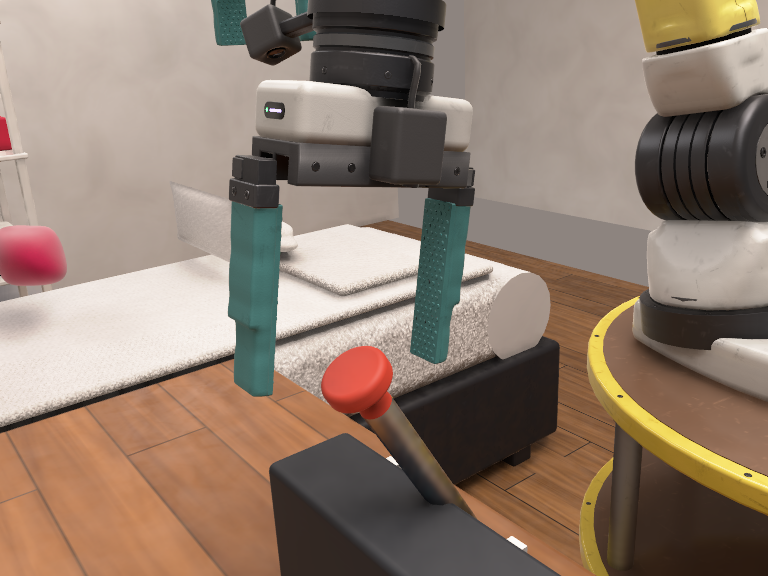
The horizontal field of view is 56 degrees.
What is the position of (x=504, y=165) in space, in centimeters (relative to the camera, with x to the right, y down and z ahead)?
(91.6, -93.1, 546.1)

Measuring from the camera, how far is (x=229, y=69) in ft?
13.804

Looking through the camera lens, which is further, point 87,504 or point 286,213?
point 286,213

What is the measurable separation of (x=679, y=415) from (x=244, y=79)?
403.3 cm

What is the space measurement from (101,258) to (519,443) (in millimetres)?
2802

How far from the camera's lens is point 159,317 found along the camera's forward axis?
1.691 metres

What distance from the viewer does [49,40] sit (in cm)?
359.8

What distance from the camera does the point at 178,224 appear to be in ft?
7.020

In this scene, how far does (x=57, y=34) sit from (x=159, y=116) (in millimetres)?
643

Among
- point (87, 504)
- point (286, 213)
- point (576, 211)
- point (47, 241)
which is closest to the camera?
point (87, 504)

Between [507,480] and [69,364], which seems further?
[507,480]

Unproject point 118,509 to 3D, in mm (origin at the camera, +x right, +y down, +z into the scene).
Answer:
(-250, 208, 676)

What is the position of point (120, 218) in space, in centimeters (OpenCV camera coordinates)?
(-147.4, -38.9, 401.9)

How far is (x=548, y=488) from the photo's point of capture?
2045mm

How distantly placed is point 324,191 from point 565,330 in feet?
7.294

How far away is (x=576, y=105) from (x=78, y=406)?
4187 mm

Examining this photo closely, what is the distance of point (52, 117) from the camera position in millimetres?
3688

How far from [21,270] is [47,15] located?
257.6 cm

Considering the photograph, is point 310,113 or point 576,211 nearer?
point 310,113

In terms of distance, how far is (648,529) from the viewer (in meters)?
0.838

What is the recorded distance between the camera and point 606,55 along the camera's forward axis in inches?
179.15

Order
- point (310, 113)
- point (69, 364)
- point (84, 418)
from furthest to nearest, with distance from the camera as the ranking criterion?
1. point (69, 364)
2. point (84, 418)
3. point (310, 113)

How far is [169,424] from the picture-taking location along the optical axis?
2.709ft
